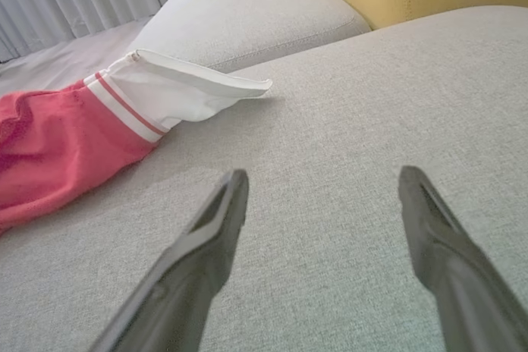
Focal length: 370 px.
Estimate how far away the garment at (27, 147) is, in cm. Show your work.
True size ≈ 9.4 cm
Endpoints: (4, 96), (57, 209)
Size in pixels = √((57 − 4)² + (209 − 96)²) = 125 px
Distance from the camera = focal length × true size ÷ size in pixels = 370 × 9.4 ÷ 125 = 27.8 cm
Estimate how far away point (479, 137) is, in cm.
25.5
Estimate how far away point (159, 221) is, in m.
0.252
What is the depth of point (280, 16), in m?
0.759
